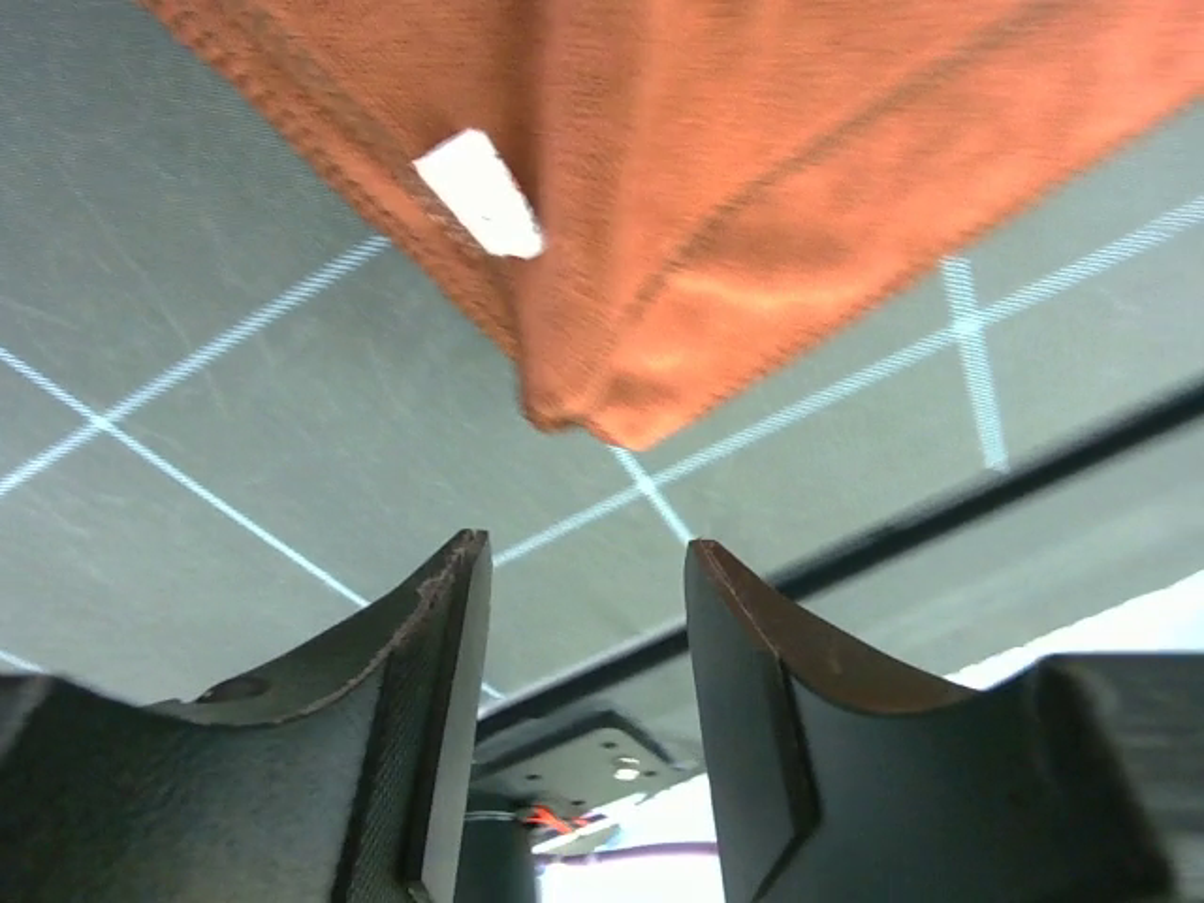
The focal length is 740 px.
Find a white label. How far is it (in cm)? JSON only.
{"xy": [465, 170], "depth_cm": 14.2}
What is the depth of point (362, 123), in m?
0.144
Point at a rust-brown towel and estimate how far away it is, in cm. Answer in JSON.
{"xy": [742, 170], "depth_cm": 16.3}
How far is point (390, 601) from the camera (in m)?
0.105
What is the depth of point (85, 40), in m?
0.131
